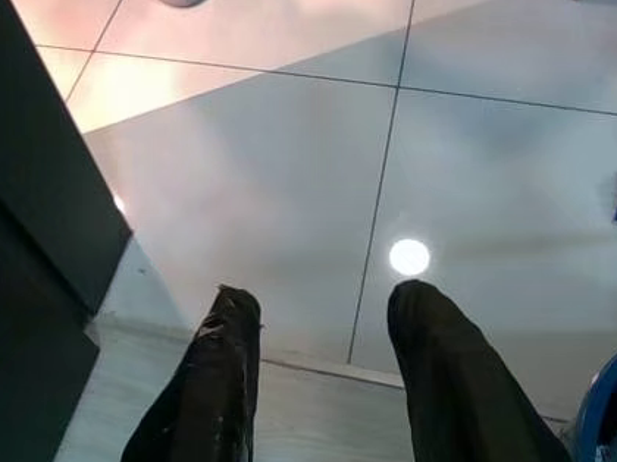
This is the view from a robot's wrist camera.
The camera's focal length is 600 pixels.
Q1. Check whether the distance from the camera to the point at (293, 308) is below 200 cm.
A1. Yes

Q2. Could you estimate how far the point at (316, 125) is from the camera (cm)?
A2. 95.8

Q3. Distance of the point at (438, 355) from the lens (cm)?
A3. 8.2

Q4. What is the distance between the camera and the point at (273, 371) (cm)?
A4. 75.2

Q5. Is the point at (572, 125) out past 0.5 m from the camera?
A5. Yes

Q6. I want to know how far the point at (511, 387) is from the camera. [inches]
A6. 3.0

